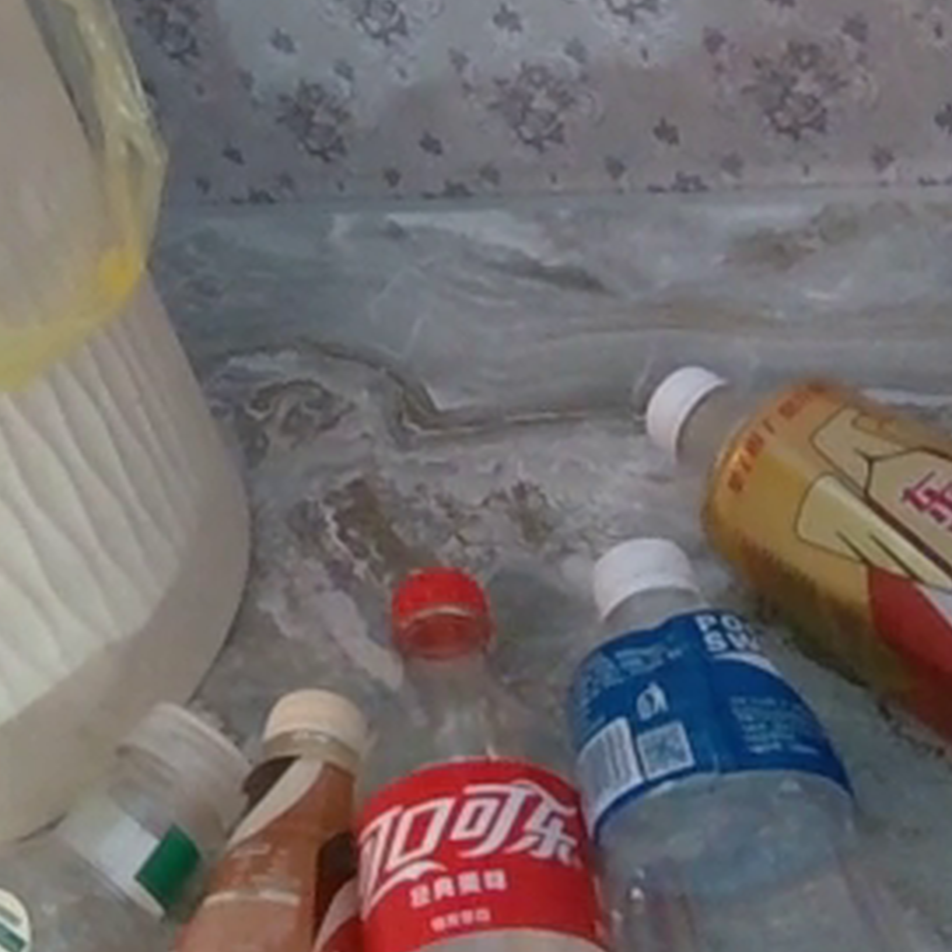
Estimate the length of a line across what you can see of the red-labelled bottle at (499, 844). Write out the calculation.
Physical size ≈ 5.6 cm
Edge pixels: (363, 857), (586, 836)
Apparent size = √((586 − 363)² + (857 − 836)²) = 224 px
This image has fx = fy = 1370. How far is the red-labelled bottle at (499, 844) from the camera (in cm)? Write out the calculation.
Depth = focal length × physical size ÷ apparent size = 1370 × 5.6 ÷ 224 = 34.2 cm
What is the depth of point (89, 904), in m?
0.378
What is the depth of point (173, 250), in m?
0.705
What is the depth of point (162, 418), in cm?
45.3
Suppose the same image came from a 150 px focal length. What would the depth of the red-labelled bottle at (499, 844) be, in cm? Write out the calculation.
Depth = focal length × physical size ÷ apparent size = 150 × 5.6 ÷ 224 = 3.8 cm
